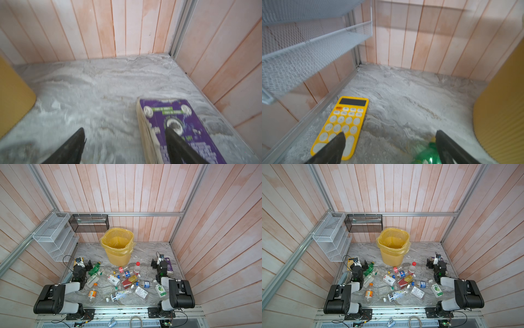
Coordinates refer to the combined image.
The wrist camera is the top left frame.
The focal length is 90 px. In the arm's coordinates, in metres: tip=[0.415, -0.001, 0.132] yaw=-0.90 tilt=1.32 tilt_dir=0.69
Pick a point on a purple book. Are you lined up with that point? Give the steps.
Purple book: pixel (184, 128)
Where the gripper would land, going straight down: (126, 159)
Gap right in the picture ~ 0.115 m
Gap up in the picture ~ 0.039 m
Picture right, in the arm's axes = (cos(yaw), sin(yaw)) = (cos(-0.90), sin(-0.90)) = (0.622, -0.783)
Picture up, in the arm's axes = (-sin(yaw), cos(yaw)) = (0.783, 0.622)
Move = gap right * picture right + gap up * picture up = 0.115 * (0.622, -0.783) + 0.039 * (0.783, 0.622) = (0.102, -0.066) m
Target = tip + move = (0.415, -0.001) + (0.102, -0.066) = (0.517, -0.067) m
Distance to move = sqrt(0.102**2 + (-0.066)**2) = 0.121 m
Lined up (within 0.02 m)? 0.121 >= 0.02, so no
